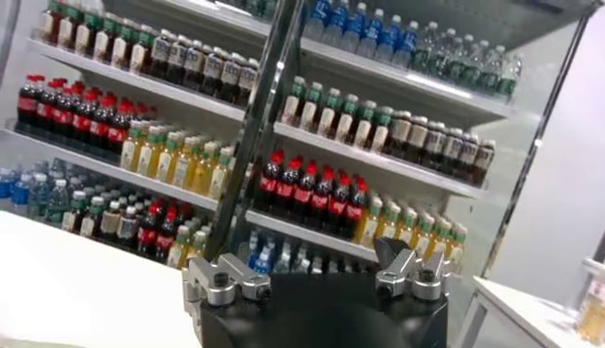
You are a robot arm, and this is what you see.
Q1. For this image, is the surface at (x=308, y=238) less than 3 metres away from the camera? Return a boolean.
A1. True

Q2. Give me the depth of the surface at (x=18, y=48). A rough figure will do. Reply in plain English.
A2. Close to 1.7 metres.

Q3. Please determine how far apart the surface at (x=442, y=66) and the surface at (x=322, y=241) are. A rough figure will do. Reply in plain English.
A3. My estimate is 0.8 metres.

